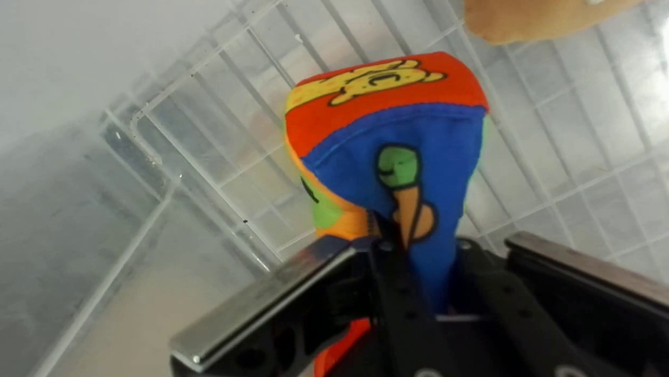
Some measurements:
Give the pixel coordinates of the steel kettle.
No steel kettle visible.
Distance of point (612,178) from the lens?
21.5 cm.
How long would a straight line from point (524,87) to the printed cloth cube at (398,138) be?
11.2 cm.
